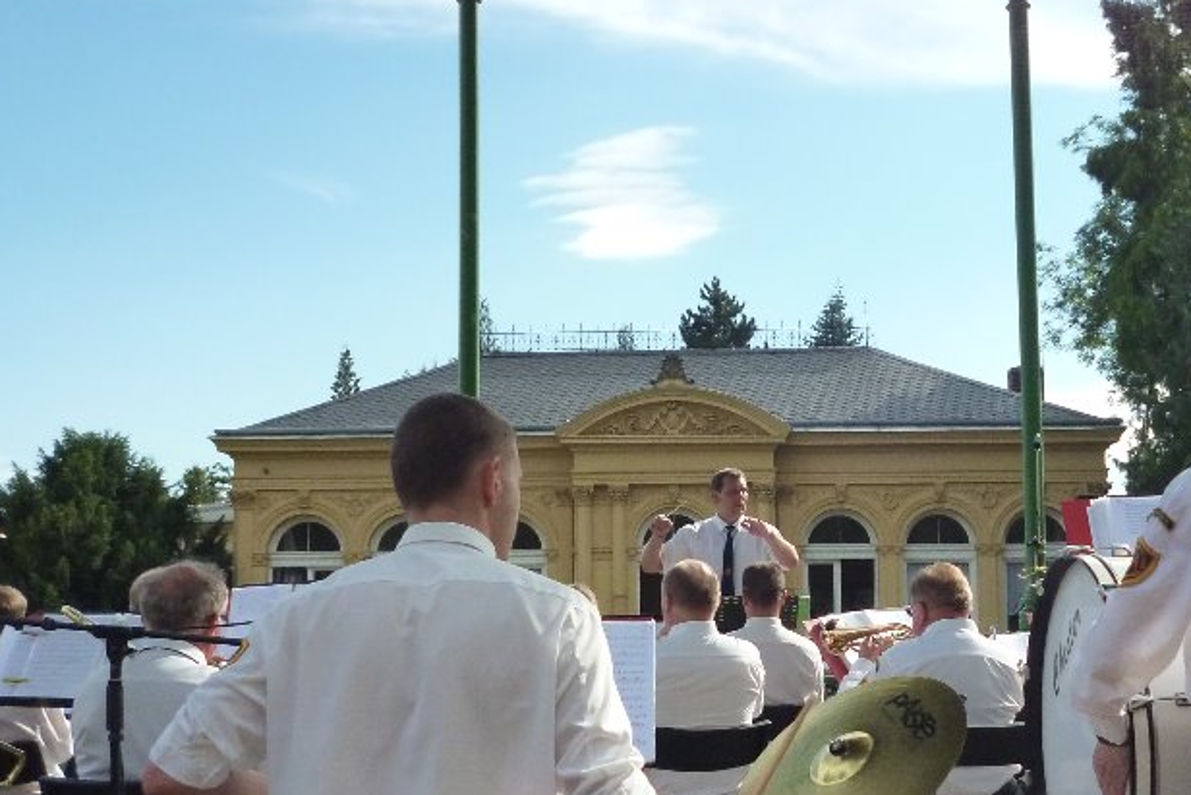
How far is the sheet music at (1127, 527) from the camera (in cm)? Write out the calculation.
Edges: (1089, 504), (1158, 504)
Physical span: about 30.5 cm
Span in the image = 1158 - 1089 = 69 px
Focal length: about 1640 px
Depth = focal length * physical span / span in the image = 1640 * 30.5 / 69 = 724.9 cm
